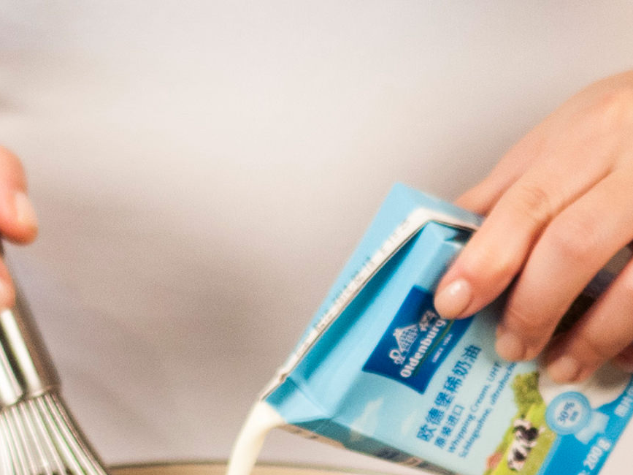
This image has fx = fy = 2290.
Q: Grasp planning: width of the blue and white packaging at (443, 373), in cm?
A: 7.6
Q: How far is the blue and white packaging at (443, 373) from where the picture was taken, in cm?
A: 68.2
